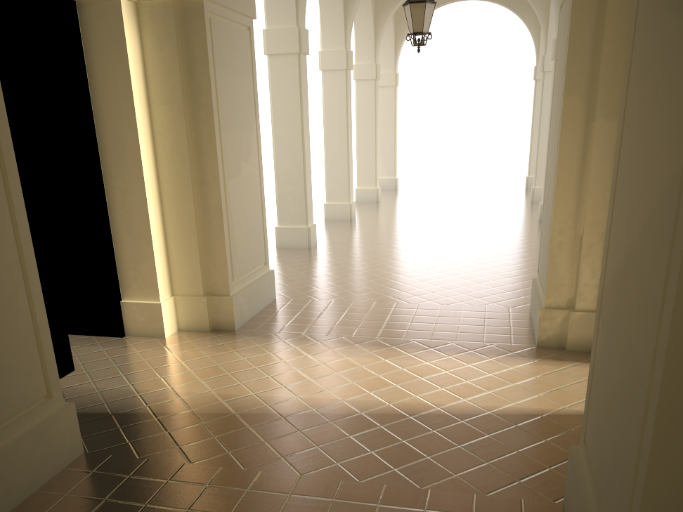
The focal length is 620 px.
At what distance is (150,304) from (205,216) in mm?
1203

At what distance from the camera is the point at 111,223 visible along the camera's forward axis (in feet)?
23.3

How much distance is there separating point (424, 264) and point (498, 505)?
721 centimetres

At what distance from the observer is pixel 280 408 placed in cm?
524

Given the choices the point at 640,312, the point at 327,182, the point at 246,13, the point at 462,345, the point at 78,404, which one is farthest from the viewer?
the point at 327,182

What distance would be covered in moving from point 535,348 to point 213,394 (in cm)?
342

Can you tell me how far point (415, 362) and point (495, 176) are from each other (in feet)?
75.4

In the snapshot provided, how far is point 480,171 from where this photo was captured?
3093 centimetres

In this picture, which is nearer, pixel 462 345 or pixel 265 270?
pixel 462 345

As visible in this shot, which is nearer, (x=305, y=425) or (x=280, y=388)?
(x=305, y=425)

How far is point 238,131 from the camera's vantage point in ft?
25.1

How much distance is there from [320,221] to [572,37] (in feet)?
34.4

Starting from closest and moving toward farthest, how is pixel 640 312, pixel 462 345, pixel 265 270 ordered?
pixel 640 312, pixel 462 345, pixel 265 270

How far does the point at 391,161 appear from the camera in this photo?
76.6ft

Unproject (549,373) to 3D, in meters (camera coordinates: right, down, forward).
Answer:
(2.01, 1.13, 5.85)

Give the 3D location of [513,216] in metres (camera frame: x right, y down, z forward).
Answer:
(4.39, -0.98, 16.05)

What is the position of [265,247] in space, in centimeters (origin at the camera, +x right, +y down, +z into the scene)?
(-105, -11, 857)

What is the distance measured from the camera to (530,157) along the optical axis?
73.0 feet

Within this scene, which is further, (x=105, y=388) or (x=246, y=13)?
(x=246, y=13)

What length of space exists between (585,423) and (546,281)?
325 cm

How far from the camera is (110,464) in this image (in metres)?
4.37

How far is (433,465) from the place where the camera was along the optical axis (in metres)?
4.24

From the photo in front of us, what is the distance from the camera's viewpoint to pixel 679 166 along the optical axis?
2.11m
